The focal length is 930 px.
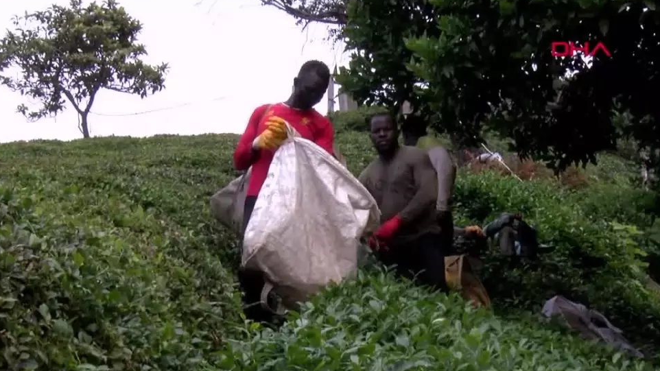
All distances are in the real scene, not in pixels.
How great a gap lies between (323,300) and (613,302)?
5280 mm

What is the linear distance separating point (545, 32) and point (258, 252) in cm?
219

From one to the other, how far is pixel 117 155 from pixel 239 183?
9256mm

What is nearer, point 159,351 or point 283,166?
point 159,351

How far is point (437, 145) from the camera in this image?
7.09 metres

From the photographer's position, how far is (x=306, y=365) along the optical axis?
11.3 feet

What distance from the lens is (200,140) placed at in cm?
1964

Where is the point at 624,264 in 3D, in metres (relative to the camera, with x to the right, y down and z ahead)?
(3.78, 1.01, 11.95)

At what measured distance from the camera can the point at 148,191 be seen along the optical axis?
23.2ft

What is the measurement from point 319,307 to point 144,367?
1372 millimetres

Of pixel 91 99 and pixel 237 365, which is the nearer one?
pixel 237 365

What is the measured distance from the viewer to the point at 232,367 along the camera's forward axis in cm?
354

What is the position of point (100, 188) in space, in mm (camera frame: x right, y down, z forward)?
(-1736, 26, 6978)

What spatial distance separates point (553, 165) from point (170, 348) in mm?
5579

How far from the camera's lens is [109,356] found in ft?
10.5

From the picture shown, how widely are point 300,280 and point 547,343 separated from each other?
4.57 ft

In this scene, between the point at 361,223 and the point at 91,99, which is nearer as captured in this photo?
the point at 361,223

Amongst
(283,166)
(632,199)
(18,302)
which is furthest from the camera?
(632,199)

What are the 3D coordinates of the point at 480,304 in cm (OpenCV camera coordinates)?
(102, 81, 629)

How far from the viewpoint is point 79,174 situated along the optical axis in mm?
7762

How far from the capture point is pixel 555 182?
1917cm

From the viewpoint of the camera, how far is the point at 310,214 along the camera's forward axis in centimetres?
527

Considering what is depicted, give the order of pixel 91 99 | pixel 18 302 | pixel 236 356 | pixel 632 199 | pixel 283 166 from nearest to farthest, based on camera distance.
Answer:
pixel 18 302, pixel 236 356, pixel 283 166, pixel 632 199, pixel 91 99
